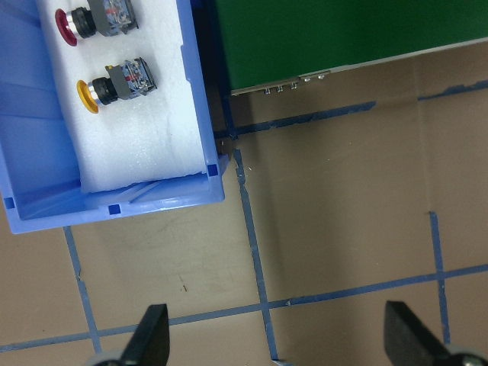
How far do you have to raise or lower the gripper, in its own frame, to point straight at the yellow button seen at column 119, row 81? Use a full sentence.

The up/down offset of the yellow button seen at column 119, row 81 from the tool axis, in the gripper's frame, is 14.4 cm up.

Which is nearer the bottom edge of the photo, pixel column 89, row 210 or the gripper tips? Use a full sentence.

The gripper tips are nearer the bottom of the photo than pixel column 89, row 210.

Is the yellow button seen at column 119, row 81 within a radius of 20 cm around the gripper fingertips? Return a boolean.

False

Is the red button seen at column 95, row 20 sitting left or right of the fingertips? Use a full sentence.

The lateral correction needed for the red button seen at column 95, row 20 is to the left.

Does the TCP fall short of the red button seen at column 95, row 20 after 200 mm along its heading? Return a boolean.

True

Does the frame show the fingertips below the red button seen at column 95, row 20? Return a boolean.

True.

